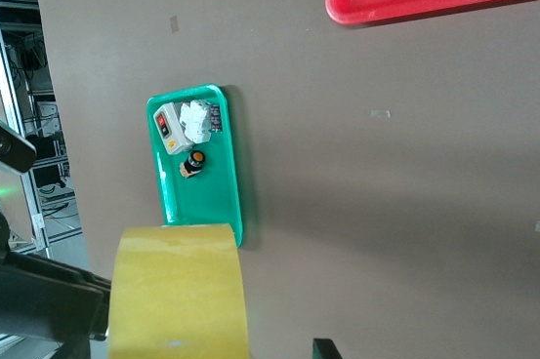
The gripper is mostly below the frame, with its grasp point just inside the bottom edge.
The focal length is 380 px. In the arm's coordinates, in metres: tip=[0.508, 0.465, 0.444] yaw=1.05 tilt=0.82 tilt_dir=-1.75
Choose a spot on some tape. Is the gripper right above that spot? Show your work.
Tape: at (177, 336)
Where the gripper would land: (205, 346)
Offset right in the picture: about 0.011 m (measured parallel to the ground, though from here the point appears left of the landing spot)
Offset up in the picture: about 0.025 m
Picture right, in the arm's axes = (cos(yaw), sin(yaw)) = (cos(1.05), sin(1.05)) = (0.498, 0.867)
Picture up, in the arm's axes = (-sin(yaw), cos(yaw)) = (-0.867, 0.498)
Move = offset right * picture right + offset up * picture up = 0.011 * (0.498, 0.867) + 0.025 * (-0.867, 0.498) = (-0.016, 0.022) m
Target = tip + move = (0.508, 0.465) + (-0.016, 0.022) = (0.492, 0.487) m
Distance to move = sqrt((-0.016)^2 + 0.022^2) = 0.027 m
Lined up (within 0.02 m)? 0.027 >= 0.02, so no
